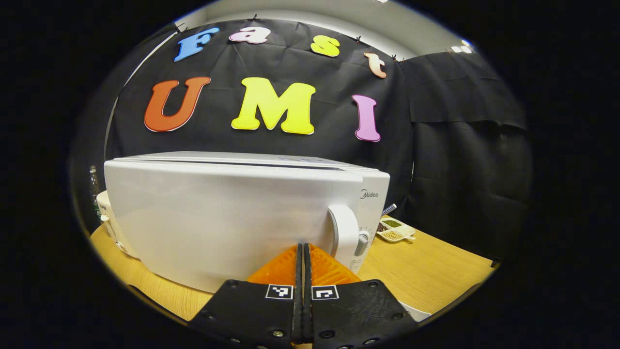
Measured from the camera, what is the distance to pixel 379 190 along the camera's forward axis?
0.177 metres

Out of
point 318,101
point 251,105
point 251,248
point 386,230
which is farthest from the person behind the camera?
point 318,101

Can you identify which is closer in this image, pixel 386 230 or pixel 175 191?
pixel 175 191

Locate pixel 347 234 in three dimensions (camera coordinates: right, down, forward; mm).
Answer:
(35, 58, 125)

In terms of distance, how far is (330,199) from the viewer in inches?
5.56

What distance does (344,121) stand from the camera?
658 mm

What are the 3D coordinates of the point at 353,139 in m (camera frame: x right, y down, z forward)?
(0.216, -0.195, 0.678)

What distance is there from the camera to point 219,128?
1.621 feet

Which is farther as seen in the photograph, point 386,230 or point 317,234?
point 386,230

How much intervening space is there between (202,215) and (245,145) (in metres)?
0.484

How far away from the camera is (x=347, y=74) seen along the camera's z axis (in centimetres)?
64.8

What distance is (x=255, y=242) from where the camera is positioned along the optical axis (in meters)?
0.130

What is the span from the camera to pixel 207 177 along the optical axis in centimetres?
10.9

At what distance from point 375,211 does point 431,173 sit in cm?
80.6

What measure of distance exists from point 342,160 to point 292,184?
57.4cm

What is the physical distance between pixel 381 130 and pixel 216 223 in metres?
0.844

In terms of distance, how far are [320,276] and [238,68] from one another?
31.35 inches

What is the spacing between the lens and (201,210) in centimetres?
11.0

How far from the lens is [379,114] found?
71.7cm

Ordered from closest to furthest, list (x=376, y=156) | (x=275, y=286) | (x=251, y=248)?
(x=275, y=286), (x=251, y=248), (x=376, y=156)

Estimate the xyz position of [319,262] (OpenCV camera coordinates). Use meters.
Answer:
(0.010, 0.076, 0.103)

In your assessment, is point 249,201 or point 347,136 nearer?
point 249,201
